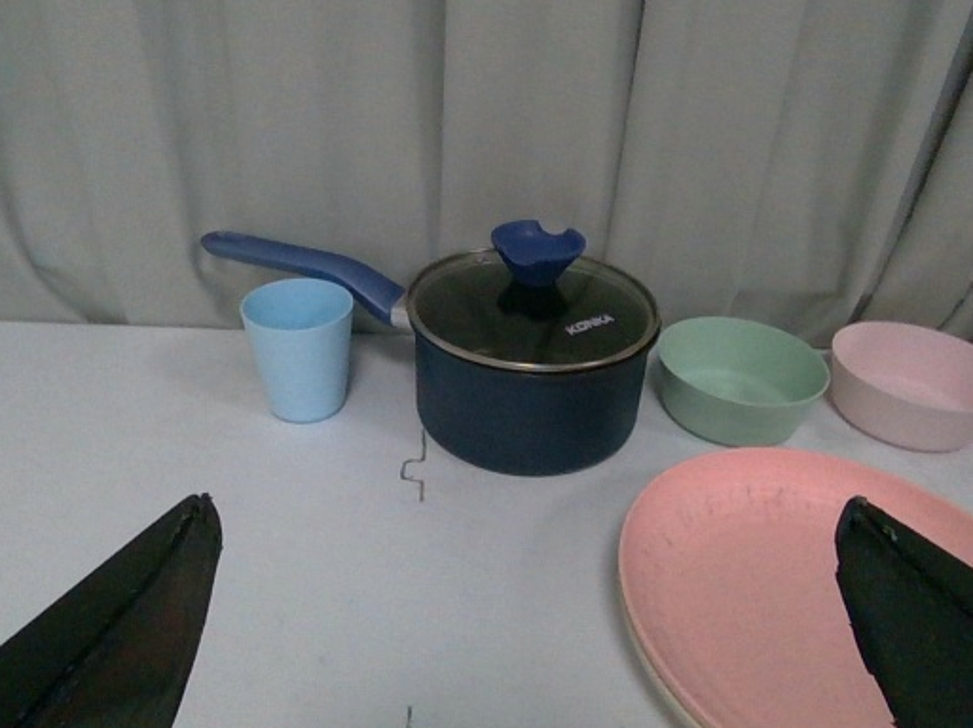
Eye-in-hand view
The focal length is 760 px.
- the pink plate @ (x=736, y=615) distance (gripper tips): 347 mm.
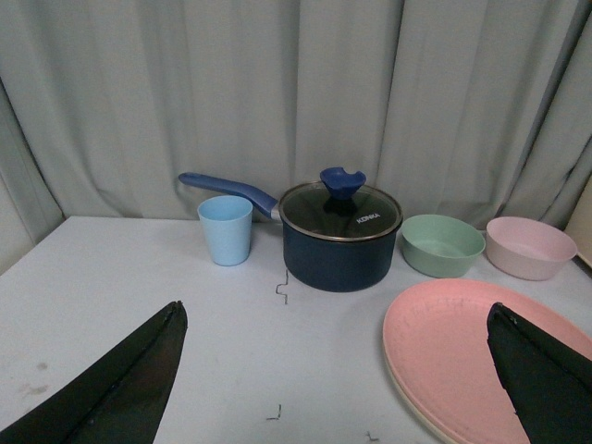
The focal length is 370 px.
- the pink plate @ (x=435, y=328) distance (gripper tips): 379 mm.
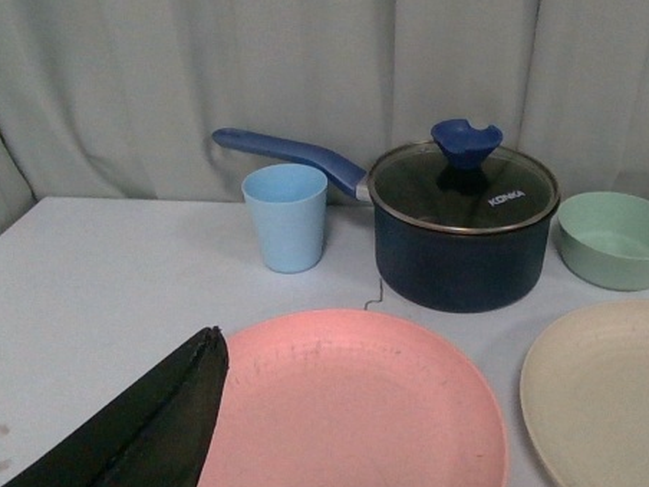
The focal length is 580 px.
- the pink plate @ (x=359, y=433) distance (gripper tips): 315 mm.
